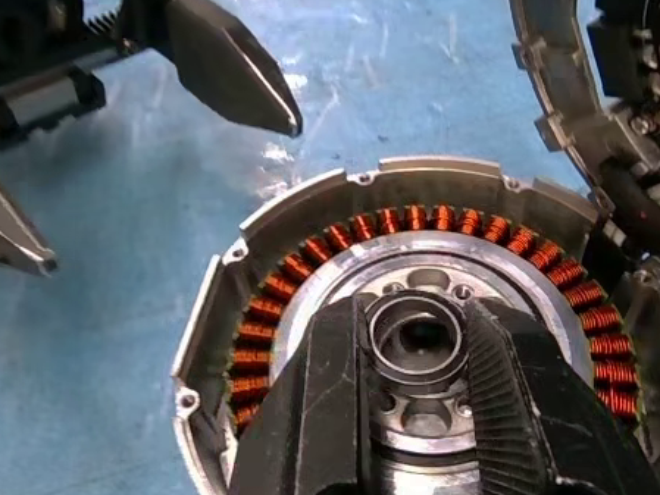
Question: Tell which is farther away: pixel (506,115) or the motor housing at pixel (435,457).
Answer: Pixel (506,115).

Question: Which is the far one, pixel (130,436) or pixel (559,109)?
Answer: Pixel (130,436).

Question: Let me know the depth of pixel (404,115).
Answer: 8 in.

Question: Give an estimate of the distance between the motor housing at pixel (435,457) and pixel (404,115).
Answer: 5 in.

Question: Pixel (287,0) or pixel (316,266), which one's closer?
Answer: Pixel (316,266).

Question: So how far away from us is pixel (600,329) in this picture?
Answer: 4 in.

